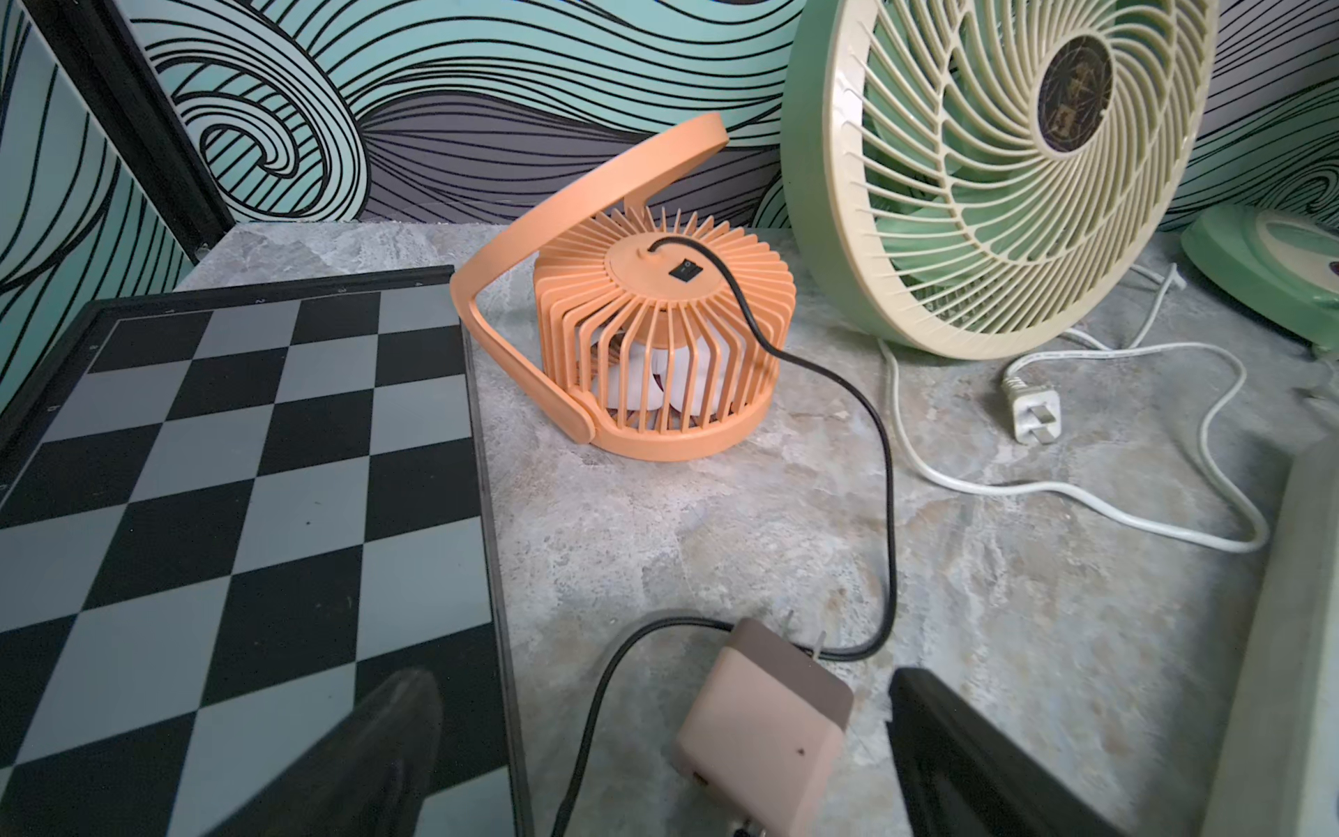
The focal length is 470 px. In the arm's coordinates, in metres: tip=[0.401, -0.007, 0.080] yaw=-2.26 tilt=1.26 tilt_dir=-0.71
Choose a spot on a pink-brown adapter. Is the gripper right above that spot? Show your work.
Pink-brown adapter: at (761, 724)
Going straight down, the gripper lands at: (653, 768)
Gap right in the image ≈ 0.030 m
Gap up in the image ≈ 0.006 m
Image right, in the arm's axes = (cos(yaw), sin(yaw)) = (cos(-2.26), sin(-2.26)) = (-0.636, -0.772)
Image up, in the arm's axes = (-sin(yaw), cos(yaw)) = (0.772, -0.636)
Move = gap right × image right + gap up × image up = 0.030 × (-0.636, -0.772) + 0.006 × (0.772, -0.636) = (-0.014, -0.027) m
Goal = tip + move = (0.401, -0.007) + (-0.014, -0.027) = (0.387, -0.034) m
Distance to move = √((-0.014)² + (-0.027)²) = 0.030 m
Lined up (within 0.02 m)? 0.030 ≥ 0.02, so no
